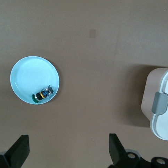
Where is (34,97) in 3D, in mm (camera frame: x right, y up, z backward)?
(-190, -53, -507)

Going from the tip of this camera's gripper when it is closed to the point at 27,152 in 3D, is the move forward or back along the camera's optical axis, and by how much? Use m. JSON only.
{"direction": "back", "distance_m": 0.020}

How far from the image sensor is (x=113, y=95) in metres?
0.54

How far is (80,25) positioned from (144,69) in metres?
0.29

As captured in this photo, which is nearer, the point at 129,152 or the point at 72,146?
the point at 129,152

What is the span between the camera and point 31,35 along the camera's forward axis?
0.48 meters

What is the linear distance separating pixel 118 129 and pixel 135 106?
12.1cm

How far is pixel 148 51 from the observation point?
51.1 cm

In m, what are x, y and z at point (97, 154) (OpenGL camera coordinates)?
(0.060, -0.316, -0.600)

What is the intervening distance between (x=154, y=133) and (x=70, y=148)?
353 mm

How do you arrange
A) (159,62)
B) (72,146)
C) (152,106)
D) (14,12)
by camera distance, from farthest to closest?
(72,146), (159,62), (14,12), (152,106)

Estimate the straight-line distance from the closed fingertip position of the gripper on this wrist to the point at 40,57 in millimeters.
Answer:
385

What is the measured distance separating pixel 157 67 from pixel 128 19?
0.680 feet

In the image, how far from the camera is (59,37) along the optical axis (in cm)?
48.9

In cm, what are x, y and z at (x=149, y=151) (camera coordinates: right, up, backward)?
(29.0, -29.8, -60.4)

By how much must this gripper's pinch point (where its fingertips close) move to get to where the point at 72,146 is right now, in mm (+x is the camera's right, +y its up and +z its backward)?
(-35, -210, -424)

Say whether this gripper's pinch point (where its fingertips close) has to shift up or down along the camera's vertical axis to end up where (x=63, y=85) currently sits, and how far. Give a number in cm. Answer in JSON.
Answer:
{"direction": "up", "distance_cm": 5.8}

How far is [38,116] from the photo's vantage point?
0.55m

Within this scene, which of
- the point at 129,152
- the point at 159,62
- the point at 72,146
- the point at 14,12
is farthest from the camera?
the point at 72,146

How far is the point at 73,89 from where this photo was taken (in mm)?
532

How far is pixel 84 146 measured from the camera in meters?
0.59

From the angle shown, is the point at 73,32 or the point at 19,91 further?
the point at 19,91

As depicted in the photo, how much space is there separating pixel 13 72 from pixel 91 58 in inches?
11.71

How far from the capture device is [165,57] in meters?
0.52

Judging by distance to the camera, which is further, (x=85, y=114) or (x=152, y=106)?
(x=85, y=114)

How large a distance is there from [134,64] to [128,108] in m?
0.18

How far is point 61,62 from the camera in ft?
1.67
